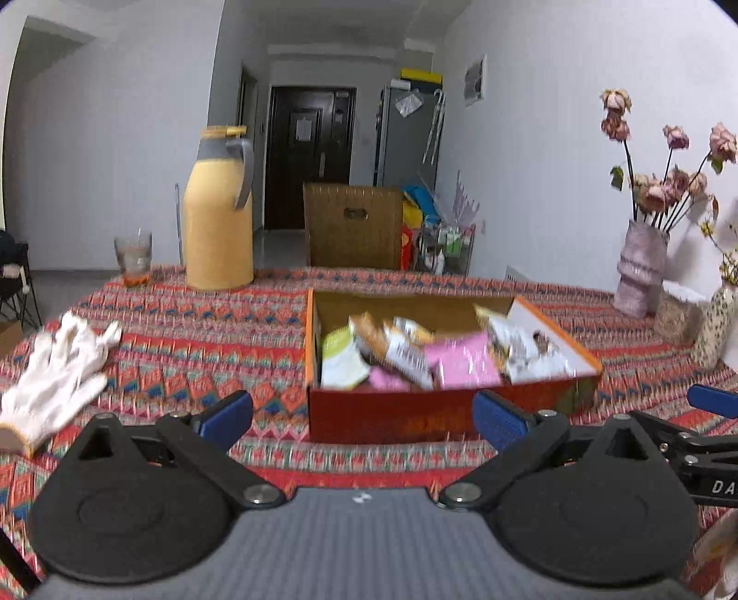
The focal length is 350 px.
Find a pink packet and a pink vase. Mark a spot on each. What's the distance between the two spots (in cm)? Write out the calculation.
Pink packet: at (460, 363), depth ≈ 33.7 cm
Pink vase: at (641, 265), depth ≈ 63.3 cm
Difference in the image plane ≈ 60.2 cm
Depth difference = 63.3 − 33.7 = 29.6 cm
Straight-line distance = √(difference in the image plane² + depth difference²) = √(60.2² + 29.6²) = 67.1 cm
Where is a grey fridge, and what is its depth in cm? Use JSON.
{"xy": [401, 136], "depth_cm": 284.6}
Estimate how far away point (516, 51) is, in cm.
137.3
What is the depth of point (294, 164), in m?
4.517
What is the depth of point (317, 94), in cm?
411.9
